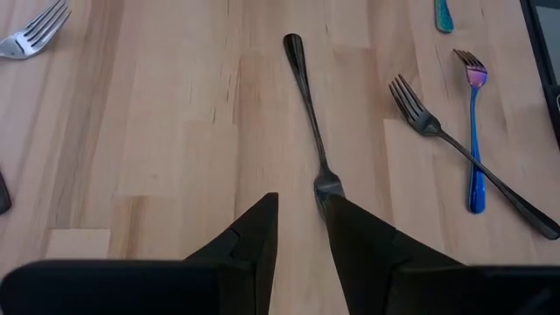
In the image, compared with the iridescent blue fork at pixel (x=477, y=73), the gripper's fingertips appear lower.
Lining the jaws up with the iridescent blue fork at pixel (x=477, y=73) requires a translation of 188 mm to the right and 40 mm up.
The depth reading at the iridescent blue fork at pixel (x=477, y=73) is 285 mm.
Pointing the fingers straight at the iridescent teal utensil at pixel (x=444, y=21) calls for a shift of 171 mm to the right and 94 mm up.
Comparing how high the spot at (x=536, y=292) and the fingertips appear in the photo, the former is lower.
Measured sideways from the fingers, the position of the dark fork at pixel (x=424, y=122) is 127 mm to the right.
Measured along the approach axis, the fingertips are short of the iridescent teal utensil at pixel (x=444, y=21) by 254 mm.
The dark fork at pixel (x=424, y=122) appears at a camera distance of 272 mm.
